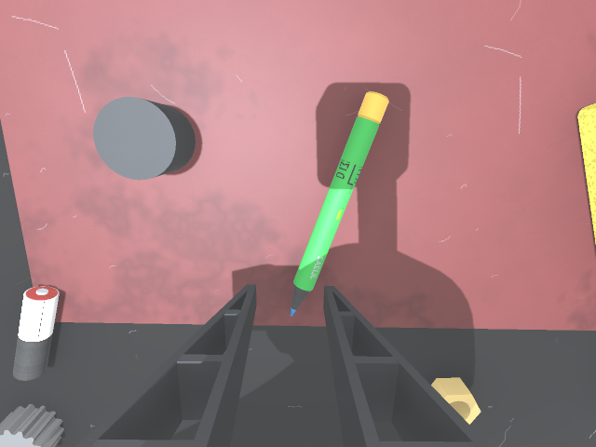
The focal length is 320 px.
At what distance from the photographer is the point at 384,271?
0.575 feet

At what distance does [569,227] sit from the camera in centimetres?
17.3

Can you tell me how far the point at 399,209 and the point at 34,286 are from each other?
198 mm

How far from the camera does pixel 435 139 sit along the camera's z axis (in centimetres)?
15.7

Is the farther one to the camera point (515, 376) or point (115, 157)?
point (515, 376)

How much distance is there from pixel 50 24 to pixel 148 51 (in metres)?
0.042

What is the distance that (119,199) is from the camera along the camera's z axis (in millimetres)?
159

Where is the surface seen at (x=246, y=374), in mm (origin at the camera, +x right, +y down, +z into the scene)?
(-31, 91, 191)

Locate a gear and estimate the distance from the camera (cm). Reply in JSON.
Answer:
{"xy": [31, 428], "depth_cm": 18.0}

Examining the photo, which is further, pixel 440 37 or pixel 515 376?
pixel 515 376

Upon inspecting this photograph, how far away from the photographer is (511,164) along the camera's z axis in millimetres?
162

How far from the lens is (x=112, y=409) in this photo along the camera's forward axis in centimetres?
19.3

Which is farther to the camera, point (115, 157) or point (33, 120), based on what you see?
point (33, 120)

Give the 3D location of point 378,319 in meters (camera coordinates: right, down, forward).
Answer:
(0.047, 0.056, 0.183)

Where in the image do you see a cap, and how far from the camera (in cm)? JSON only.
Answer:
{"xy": [142, 138], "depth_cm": 12.4}

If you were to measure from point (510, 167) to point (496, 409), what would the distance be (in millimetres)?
156

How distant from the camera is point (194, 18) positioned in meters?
0.139

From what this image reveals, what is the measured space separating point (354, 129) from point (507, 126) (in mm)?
78

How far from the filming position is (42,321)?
0.162 m

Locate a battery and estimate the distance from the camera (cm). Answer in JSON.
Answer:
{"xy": [35, 332], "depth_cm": 16.2}

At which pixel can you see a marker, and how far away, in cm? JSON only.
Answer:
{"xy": [339, 194], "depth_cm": 15.1}

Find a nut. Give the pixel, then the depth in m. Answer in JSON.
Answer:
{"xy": [457, 393], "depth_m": 0.185}
